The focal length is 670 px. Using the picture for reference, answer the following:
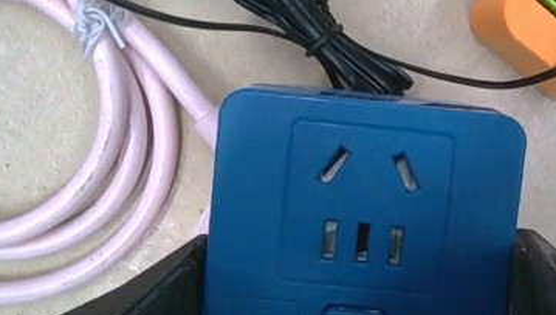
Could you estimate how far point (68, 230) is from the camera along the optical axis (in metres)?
0.215

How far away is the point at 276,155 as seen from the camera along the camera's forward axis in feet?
0.399

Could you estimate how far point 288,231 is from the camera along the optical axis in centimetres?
12.3

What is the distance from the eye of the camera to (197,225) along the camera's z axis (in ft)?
0.712

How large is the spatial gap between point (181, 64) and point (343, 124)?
104 millimetres

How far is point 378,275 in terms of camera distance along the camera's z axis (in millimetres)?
122

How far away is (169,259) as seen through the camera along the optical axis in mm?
124

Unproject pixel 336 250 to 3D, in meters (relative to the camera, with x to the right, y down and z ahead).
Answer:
(0.011, 0.017, 0.123)

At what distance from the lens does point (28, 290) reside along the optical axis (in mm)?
221

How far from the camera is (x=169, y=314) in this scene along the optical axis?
0.363 ft

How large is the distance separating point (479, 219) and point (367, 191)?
21mm

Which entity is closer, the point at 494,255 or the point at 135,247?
the point at 494,255

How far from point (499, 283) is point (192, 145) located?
0.395ft

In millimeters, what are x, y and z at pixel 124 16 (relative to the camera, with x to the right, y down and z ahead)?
(-42, -40, 199)

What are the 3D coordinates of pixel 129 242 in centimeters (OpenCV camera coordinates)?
(-4.4, 2.6, 21.6)

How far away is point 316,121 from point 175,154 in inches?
3.94

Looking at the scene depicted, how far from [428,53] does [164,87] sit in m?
0.083

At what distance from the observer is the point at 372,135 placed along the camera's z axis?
0.119 meters

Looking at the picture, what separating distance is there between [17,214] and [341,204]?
13.5 cm
